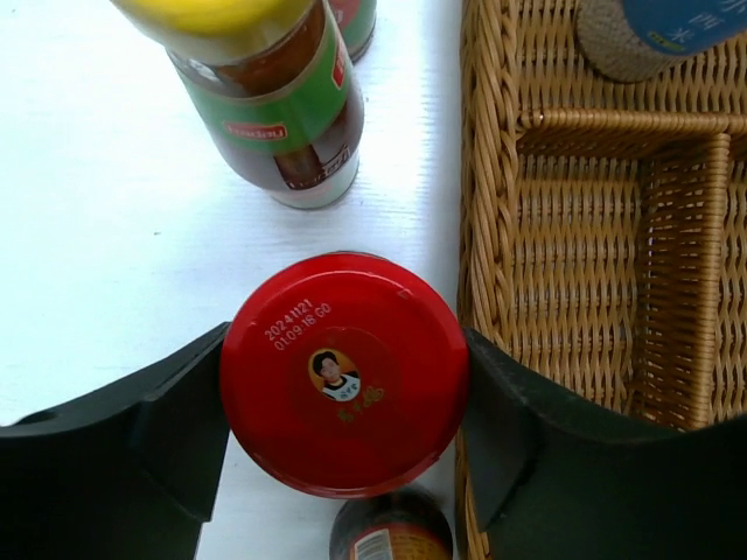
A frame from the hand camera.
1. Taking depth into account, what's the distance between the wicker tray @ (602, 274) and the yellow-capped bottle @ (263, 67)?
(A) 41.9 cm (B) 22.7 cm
B
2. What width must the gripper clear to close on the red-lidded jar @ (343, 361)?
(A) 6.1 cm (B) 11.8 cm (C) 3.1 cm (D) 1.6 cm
A
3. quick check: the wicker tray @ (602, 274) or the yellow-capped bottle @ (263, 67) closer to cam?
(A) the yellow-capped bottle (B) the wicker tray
A
